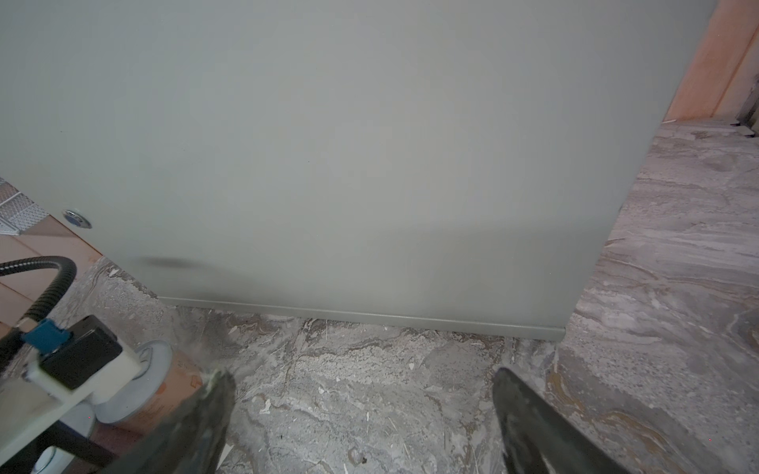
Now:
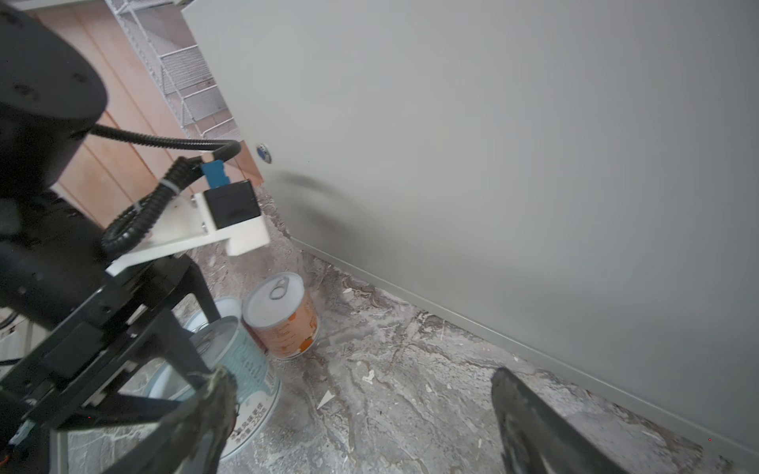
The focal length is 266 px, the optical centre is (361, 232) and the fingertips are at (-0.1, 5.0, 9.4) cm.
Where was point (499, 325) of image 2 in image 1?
[373, 305]
